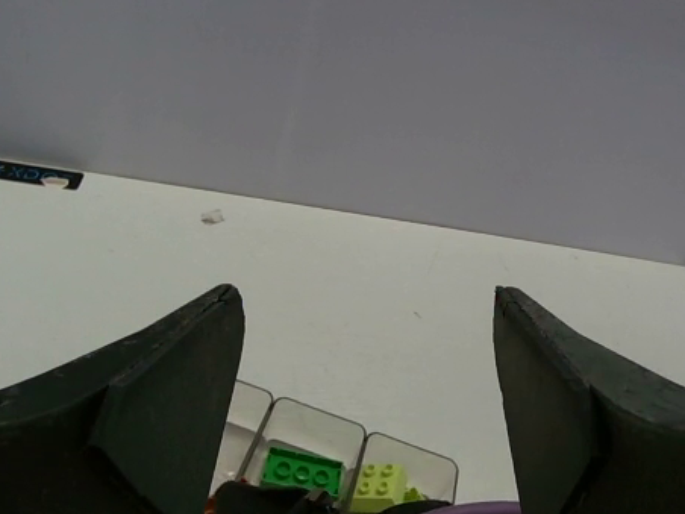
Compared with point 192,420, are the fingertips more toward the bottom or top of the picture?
Top.
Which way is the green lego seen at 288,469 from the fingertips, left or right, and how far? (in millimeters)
Left by 75 mm.
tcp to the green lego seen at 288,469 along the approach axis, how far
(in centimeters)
Around 7.5 cm.
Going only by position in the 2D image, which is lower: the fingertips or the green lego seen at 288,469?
The green lego seen at 288,469.
